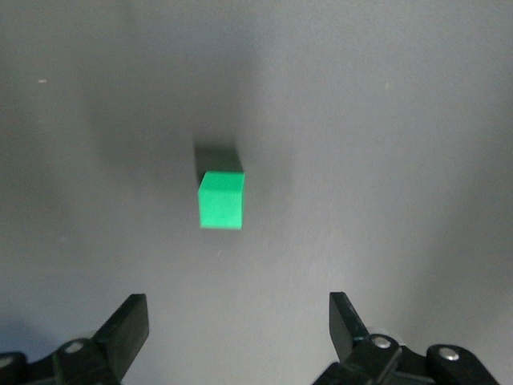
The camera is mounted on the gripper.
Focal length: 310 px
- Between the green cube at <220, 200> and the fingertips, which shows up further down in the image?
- the fingertips
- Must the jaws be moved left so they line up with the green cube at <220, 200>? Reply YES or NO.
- YES
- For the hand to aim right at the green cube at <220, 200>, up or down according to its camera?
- up
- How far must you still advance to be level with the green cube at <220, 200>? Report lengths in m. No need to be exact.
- about 0.09 meters
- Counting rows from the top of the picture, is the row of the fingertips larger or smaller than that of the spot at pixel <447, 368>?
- smaller
